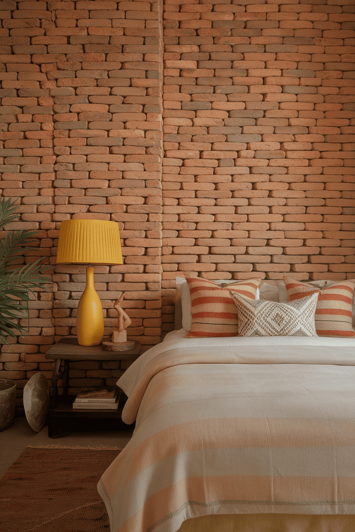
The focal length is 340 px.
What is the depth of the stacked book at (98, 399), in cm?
238.1
